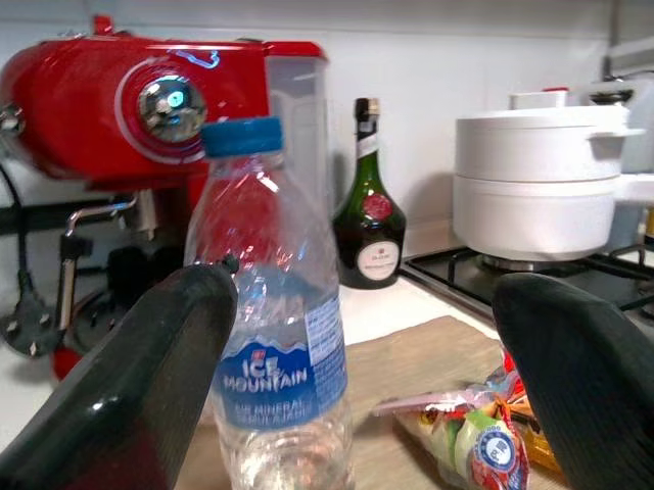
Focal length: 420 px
Prompt: From this vantage point, how far off is pixel x=259, y=120?
Response: 14.2cm.

Prompt: Of pixel x=415, y=356 and pixel x=86, y=211, which is a longer way from the camera?
Response: Pixel x=415, y=356.

Prompt: I want to know how far pixel x=15, y=323 is from the camera.
Response: 31.4cm.

Prompt: Of pixel x=525, y=120 and pixel x=108, y=149, is the latter farther from the camera? Yes or no?
Response: No.

Prompt: Camera distance of pixel x=367, y=284?
Response: 53.0cm.

Prompt: Length of the straight line joining pixel x=367, y=284 and pixel x=15, y=323?
Response: 36.0cm.

Prompt: If you measured straight from pixel x=108, y=149 to pixel x=525, y=120 with a ruler, what would you get?
Response: 40.4cm.

